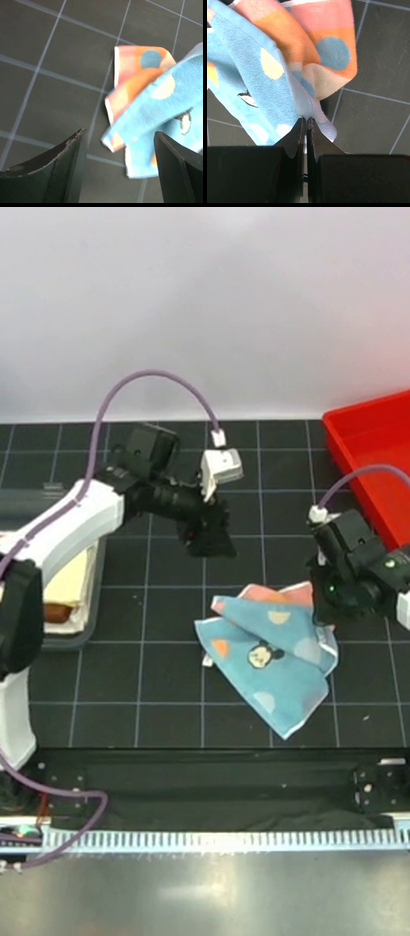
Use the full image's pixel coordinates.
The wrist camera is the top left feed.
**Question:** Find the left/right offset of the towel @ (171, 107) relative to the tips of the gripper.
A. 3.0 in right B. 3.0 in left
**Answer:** A

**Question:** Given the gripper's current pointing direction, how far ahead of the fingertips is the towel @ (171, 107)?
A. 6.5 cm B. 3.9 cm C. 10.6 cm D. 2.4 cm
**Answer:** C

